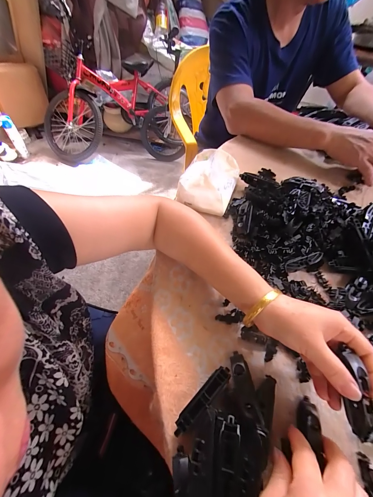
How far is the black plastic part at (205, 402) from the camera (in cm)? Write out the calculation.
Endpoints: (228, 368), (174, 435)
True span ≈ 9.5 cm
Span in the image = √((228 − 174)² + (435 − 368)²) = 86 px
Focal length ≈ 220 px
Distance = focal length × true span / span in the image = 220 × 9.5 / 86 = 24.3 cm
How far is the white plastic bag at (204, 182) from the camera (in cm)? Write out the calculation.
Endpoints: (222, 149), (197, 211)
True span ≈ 12.7 cm
Span in the image = √((222 − 197)² + (211 − 149)²) = 67 px
Distance = focal length × true span / span in the image = 220 × 12.7 / 67 = 41.7 cm
